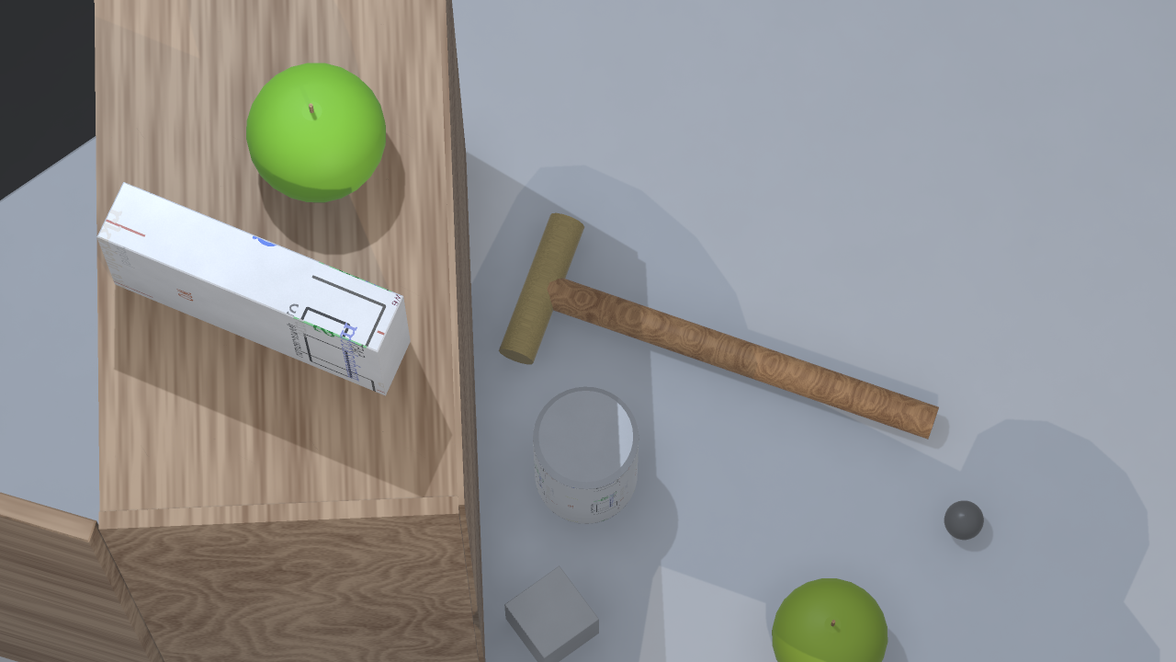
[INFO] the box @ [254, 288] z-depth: 2.32 m
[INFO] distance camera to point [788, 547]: 2.89 m
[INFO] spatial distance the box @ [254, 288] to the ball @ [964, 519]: 0.74 m
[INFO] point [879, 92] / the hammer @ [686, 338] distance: 0.25 m
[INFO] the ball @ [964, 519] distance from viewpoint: 2.87 m
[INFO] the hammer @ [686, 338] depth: 2.91 m
